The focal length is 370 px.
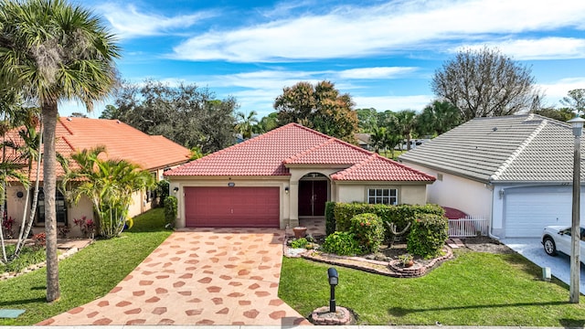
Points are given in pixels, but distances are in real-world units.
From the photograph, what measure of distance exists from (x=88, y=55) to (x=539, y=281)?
14.8 meters

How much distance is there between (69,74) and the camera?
373 inches

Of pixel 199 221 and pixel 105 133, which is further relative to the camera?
pixel 105 133

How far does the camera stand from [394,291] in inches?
423

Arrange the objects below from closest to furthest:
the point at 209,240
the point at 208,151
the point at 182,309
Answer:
the point at 182,309 → the point at 209,240 → the point at 208,151

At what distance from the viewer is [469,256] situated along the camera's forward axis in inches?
550

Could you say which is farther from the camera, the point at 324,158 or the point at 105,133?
the point at 105,133

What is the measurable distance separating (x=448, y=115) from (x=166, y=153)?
31.9 m

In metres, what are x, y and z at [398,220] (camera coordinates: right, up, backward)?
(4.22, -2.25, -14.98)

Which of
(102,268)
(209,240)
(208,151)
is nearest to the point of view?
(102,268)

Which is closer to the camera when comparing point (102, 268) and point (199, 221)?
point (102, 268)

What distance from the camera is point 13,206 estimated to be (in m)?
17.0

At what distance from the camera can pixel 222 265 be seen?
13.3 meters

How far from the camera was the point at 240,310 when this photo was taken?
9.80 metres

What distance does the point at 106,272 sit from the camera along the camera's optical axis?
12469mm

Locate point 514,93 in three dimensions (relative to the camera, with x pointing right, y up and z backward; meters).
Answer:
(27.16, 8.68, -45.91)

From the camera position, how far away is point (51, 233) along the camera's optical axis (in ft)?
33.1

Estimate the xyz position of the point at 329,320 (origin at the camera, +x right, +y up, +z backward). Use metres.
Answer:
(0.89, -3.75, -9.02)

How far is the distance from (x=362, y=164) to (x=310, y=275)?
7.16 meters

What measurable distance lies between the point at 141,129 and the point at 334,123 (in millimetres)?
21981

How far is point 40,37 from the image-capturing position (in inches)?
362

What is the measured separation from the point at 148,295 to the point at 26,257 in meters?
6.22

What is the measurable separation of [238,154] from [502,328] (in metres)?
14.5
